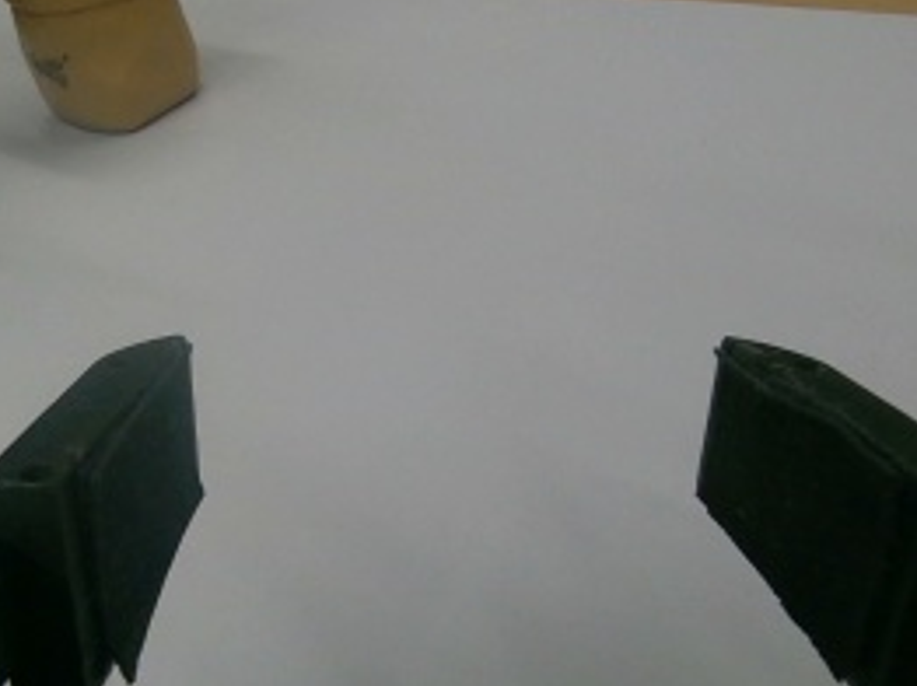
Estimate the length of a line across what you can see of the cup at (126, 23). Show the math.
True size ~ 7.3 cm
Edge pixels: (29, 58), (181, 4)
Apparent size = sqrt((181 - 29)**2 + (58 - 4)**2) = 161 px
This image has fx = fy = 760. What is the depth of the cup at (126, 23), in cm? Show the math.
Depth = focal length * true size / apparent size = 760 * 7.3 / 161 = 34.5 cm
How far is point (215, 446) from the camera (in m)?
0.210
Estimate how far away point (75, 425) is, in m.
0.075
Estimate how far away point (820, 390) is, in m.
0.084
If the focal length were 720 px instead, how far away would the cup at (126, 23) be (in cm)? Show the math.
Depth = focal length * true size / apparent size = 720 * 7.3 / 161 = 32.6 cm
